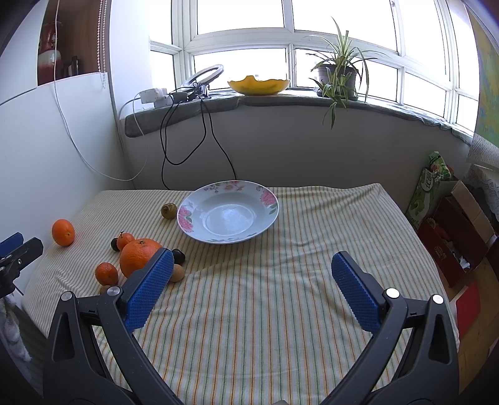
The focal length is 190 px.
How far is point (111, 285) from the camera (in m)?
0.209
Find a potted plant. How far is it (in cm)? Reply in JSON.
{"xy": [338, 72], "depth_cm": 38.9}
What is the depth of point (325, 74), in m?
0.409
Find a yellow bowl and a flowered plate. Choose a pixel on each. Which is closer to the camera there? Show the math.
Yellow bowl: at (250, 86), depth ≈ 47.4 cm
Flowered plate: at (222, 212), depth ≈ 36.1 cm
Compare the depths: 36.1 < 47.4
Closer to the camera: flowered plate
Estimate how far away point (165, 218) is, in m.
0.362
